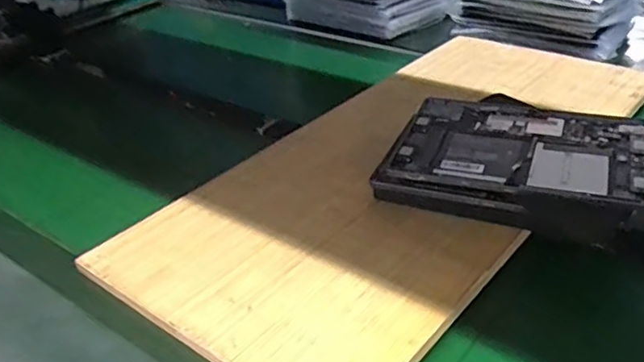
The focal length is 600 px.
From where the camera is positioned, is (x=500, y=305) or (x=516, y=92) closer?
(x=500, y=305)

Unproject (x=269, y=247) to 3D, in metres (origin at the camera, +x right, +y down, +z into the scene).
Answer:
(-0.051, 0.066, 0.595)

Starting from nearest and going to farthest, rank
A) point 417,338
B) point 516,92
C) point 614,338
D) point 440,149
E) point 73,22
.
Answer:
point 417,338
point 614,338
point 440,149
point 516,92
point 73,22

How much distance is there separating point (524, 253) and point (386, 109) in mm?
314

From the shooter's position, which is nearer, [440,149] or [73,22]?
[440,149]

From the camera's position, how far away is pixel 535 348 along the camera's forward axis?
0.568 meters

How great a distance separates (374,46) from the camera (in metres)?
1.120

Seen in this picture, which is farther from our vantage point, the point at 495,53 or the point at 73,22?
the point at 73,22

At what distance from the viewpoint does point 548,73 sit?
85.4 cm

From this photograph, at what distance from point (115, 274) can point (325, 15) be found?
2.168ft

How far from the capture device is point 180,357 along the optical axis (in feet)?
1.669

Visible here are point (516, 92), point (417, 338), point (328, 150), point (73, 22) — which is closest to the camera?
point (417, 338)

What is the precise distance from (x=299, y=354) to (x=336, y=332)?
0.035 m

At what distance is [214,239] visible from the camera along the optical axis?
62.0 centimetres

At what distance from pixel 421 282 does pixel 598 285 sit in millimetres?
178

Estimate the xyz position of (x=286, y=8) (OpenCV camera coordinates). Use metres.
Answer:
(-0.066, -0.330, 1.178)

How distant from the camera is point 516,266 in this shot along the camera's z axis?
1.877 feet

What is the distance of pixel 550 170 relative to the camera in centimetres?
57.3

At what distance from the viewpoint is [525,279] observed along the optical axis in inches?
22.38

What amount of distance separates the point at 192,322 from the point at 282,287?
0.268 ft

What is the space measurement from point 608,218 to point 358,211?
0.800 ft

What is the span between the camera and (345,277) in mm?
547

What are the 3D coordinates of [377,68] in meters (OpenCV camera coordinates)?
(0.109, -0.217, 1.167)
